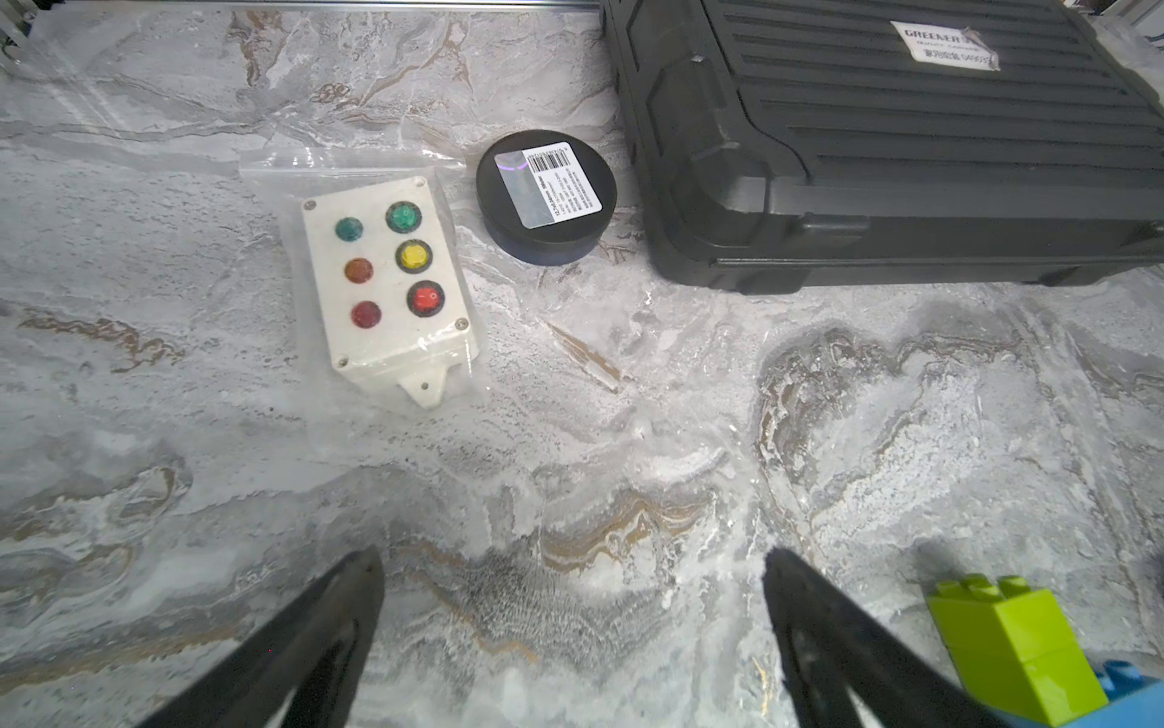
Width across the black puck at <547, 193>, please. about 8.0 cm
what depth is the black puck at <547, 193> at about 23.6 cm
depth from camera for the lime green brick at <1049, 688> about 15.7 cm
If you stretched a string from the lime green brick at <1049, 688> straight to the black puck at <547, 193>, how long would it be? about 29.7 cm
